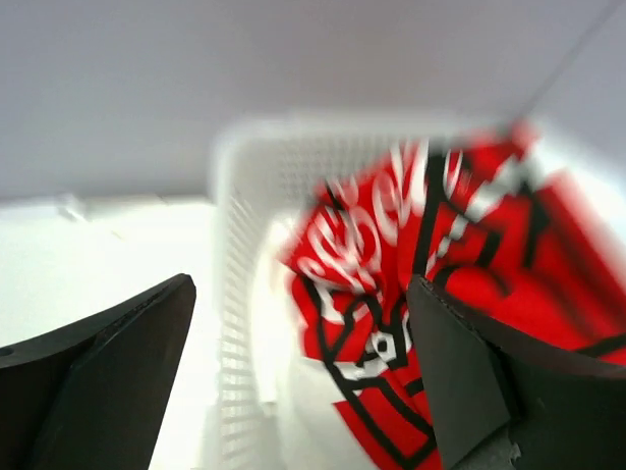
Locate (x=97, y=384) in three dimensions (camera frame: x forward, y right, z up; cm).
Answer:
(8.4, -4.6, -3.2)

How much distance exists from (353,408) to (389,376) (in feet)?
0.101

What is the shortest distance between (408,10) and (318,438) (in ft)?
0.926

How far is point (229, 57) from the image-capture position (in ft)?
0.890

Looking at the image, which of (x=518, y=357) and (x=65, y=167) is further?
(x=65, y=167)

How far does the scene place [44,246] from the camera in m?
0.414

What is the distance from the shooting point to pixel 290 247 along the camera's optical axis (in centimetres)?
28.6

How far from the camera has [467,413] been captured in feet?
0.298

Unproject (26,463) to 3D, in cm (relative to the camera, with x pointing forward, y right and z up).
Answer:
(6.8, -5.0, -3.9)

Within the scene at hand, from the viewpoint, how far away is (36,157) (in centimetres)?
35.3

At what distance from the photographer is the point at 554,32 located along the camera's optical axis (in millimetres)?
270

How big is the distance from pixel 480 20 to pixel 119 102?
262mm

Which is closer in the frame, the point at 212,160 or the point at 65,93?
the point at 65,93

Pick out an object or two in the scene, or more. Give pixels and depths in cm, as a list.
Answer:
- lattice basket (238, 296): 30.4 cm
- red graphic (500, 285): 21.8 cm

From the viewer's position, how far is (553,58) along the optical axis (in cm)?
29.1

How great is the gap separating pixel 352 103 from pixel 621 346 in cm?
23.9

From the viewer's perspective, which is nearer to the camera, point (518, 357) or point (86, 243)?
point (518, 357)

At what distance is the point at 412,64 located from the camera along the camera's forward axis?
28.9 cm
